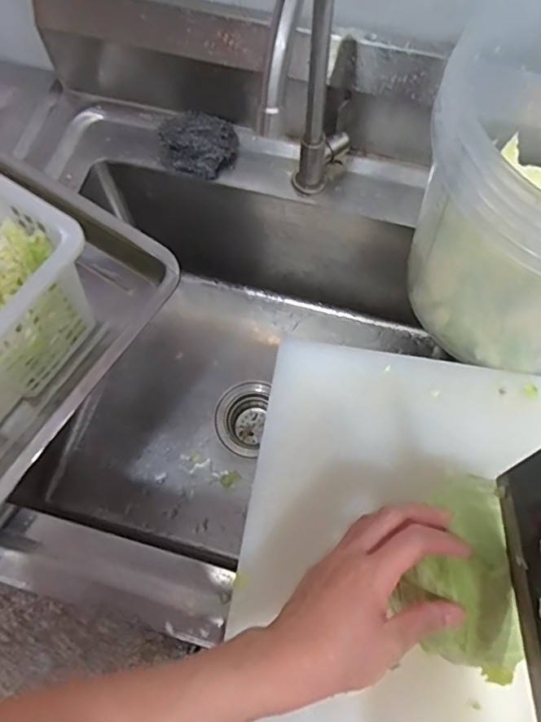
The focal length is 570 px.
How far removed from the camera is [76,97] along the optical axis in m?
0.701

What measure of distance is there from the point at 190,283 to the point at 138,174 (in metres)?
0.216

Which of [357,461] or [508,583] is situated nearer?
[508,583]

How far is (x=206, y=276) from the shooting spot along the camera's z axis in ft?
2.951

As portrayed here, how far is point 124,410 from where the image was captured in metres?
0.830

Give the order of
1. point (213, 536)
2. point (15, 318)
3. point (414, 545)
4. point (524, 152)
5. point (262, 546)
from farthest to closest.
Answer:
point (213, 536) > point (524, 152) > point (262, 546) > point (15, 318) > point (414, 545)

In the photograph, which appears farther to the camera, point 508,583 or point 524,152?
point 524,152

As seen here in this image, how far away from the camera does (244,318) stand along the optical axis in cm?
87.6

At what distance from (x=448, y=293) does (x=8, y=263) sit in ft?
1.390

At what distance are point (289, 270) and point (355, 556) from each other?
0.530 m

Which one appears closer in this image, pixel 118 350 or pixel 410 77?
pixel 118 350

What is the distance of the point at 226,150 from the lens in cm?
66.5

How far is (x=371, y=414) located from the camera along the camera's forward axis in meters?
0.536

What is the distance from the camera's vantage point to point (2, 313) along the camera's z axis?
17.04 inches

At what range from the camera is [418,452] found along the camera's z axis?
0.526 metres

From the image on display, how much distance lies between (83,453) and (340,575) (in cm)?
53.7

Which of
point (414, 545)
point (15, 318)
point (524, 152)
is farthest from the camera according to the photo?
point (524, 152)

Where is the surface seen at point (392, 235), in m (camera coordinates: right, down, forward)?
(0.148, -0.152, 0.687)

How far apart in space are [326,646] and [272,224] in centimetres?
53.1

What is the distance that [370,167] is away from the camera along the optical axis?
2.280 feet

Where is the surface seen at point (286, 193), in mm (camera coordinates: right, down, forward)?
(19, -202, 683)

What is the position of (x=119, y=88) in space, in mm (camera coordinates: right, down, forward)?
(-198, -356, 739)

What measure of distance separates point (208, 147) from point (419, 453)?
0.412m
